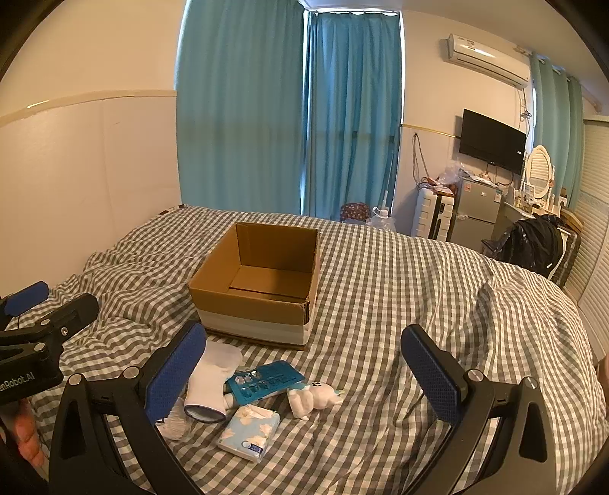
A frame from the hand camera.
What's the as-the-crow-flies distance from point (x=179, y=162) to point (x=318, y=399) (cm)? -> About 101.9 cm
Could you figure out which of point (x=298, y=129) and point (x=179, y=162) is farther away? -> Point (x=298, y=129)
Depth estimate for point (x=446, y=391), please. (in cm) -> About 6.0 cm
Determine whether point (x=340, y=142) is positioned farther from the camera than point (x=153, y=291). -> Yes
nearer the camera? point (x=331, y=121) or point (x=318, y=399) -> Point (x=318, y=399)
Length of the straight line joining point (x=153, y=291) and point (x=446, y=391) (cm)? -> About 49.0 cm
